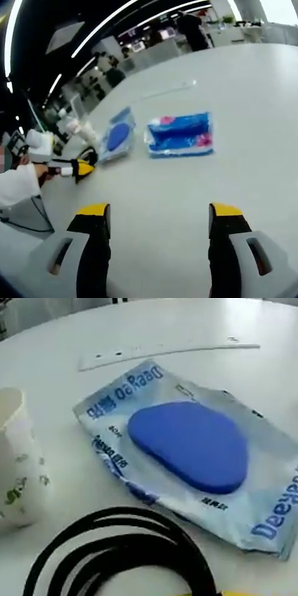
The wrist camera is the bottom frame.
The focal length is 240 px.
Q1. How far from the blue-pad packet at x=200, y=463 is the point at x=71, y=594? (in inches)
A1. Roughly 4.8 in in a straight line.

Q2. From where this photo was taken, how far away is the blue-pad packet at x=200, y=463? (in inches)
A2. 6.5 in from the camera.

Q3. Quick one: depth of the point at x=149, y=532? (in inches)
A3. That's 5.5 in.

Q4. What's the distance to the point at x=20, y=580 from the camera position? (in inches)
A4. That's 5.0 in.

Q5. Give me the depth of the point at x=216, y=432. (in inches)
A5. That's 7.3 in.

Q6. Order the point at x=71, y=594 and the point at x=147, y=335 by distance to the camera: which is closest?
A6. That would be the point at x=71, y=594.

Q7. Taking depth into account, what's the distance between the point at x=20, y=580 and the point at x=147, y=335? (in inches)
A7. Roughly 16.3 in.

Q8. The point at x=171, y=537 is how far from the camera? (in inches)
A8. I'd estimate 5.1 in.

